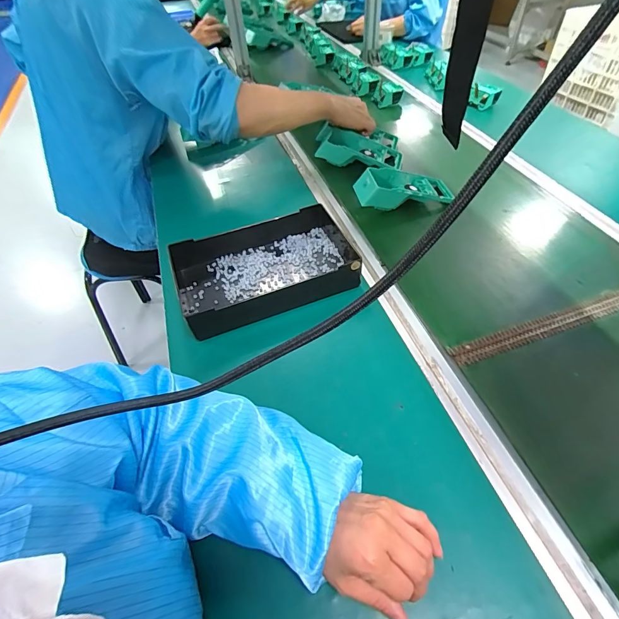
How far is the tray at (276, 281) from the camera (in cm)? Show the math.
Edges: (180, 307), (353, 248)
True size ≈ 28.3 cm
Size in the image = √((353 − 180)² + (307 − 248)²) = 183 px
Focal length ≈ 360 px
Distance from the camera = focal length × true size ÷ size in the image = 360 × 28.3 ÷ 183 = 55.7 cm
